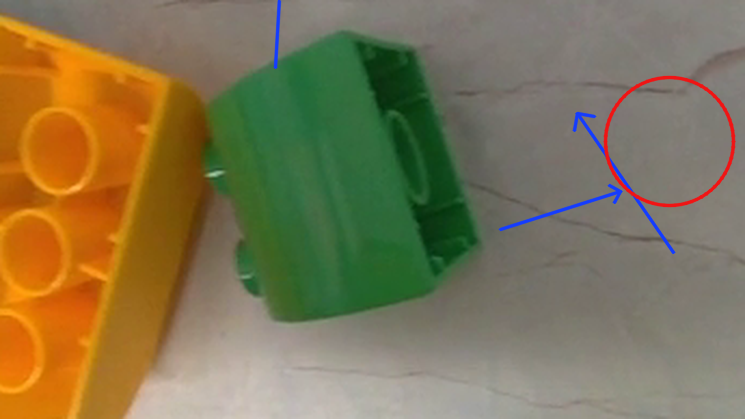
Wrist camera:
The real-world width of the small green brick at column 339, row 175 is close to 3.1 centimeters.
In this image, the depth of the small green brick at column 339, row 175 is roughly 9.8 centimeters.
